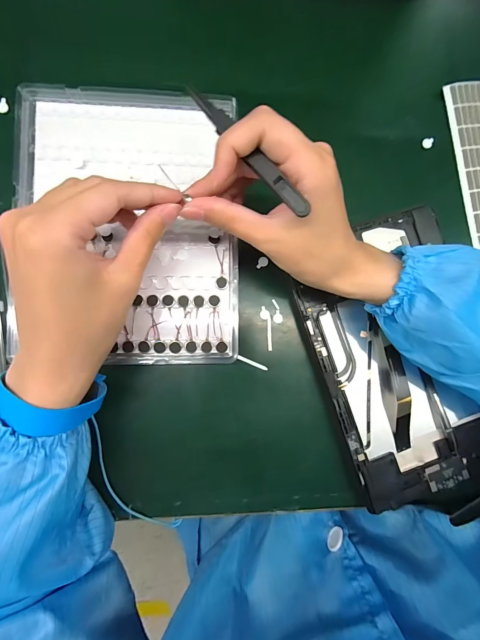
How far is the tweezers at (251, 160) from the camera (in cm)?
18.1
